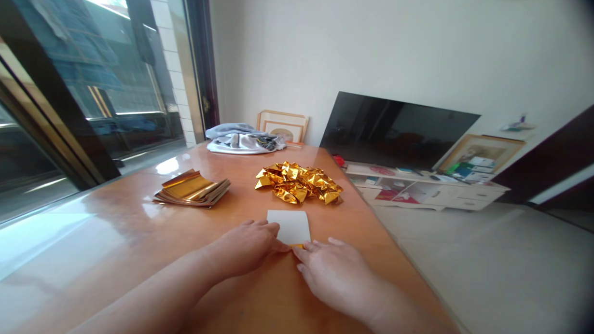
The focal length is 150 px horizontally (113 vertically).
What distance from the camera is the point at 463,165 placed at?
5.845 ft

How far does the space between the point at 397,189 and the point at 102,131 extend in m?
2.610

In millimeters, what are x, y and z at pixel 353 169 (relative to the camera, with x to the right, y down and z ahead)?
(556, 30, 1515)

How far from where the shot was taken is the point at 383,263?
29.9 cm

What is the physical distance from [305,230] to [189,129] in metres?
1.552

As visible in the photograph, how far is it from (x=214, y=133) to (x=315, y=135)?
0.902 m

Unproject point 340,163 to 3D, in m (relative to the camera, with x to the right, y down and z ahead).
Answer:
(0.403, -0.044, 1.434)

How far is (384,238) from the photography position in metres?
0.369

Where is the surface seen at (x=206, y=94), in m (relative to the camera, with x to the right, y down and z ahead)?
(-0.669, -0.704, 1.167)

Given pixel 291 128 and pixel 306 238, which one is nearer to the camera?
pixel 306 238

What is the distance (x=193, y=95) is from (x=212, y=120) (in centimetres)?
23.8

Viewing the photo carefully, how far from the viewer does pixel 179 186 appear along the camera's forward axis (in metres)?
0.417

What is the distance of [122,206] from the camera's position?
375 mm

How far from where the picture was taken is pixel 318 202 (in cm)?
49.1

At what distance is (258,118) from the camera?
5.049 feet

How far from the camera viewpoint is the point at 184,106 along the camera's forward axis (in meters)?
1.274

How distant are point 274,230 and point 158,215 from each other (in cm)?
30.6

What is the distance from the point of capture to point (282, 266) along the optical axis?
0.276 m

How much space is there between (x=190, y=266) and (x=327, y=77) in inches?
63.47
